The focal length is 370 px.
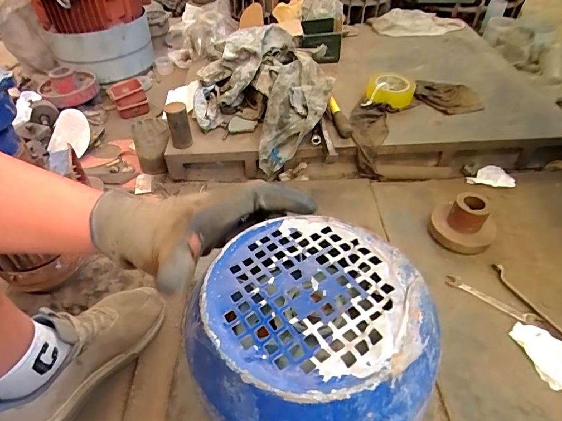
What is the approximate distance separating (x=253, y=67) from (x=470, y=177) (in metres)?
0.591

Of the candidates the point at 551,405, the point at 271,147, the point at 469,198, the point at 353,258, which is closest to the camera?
the point at 353,258

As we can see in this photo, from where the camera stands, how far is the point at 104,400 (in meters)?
0.582

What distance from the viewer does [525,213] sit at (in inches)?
34.08

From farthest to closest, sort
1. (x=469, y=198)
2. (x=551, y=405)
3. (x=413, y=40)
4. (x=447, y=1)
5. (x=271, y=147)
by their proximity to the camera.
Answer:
(x=447, y=1), (x=413, y=40), (x=271, y=147), (x=469, y=198), (x=551, y=405)

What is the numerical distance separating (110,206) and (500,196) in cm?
86.6

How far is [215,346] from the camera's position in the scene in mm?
213

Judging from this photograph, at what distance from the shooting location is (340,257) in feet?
0.839

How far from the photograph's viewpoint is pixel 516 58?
124.5 centimetres

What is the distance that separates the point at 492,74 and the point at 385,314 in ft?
3.867

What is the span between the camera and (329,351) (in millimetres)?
212

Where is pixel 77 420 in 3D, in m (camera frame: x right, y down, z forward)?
(-0.317, 0.326, 0.555)

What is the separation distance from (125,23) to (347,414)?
1446mm

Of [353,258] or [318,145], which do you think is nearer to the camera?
[353,258]

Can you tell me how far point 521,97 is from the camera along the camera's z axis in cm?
100.9

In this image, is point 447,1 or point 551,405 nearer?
point 551,405

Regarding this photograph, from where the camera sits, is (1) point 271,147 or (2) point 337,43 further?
(2) point 337,43

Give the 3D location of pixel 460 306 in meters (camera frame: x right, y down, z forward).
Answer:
(0.315, 0.171, 0.701)

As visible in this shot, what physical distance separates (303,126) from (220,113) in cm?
25.3

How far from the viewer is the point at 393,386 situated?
202 mm

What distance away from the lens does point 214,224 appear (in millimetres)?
324

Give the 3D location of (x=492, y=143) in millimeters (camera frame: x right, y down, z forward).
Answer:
(489, -156, 927)

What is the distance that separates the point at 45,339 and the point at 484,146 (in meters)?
0.971
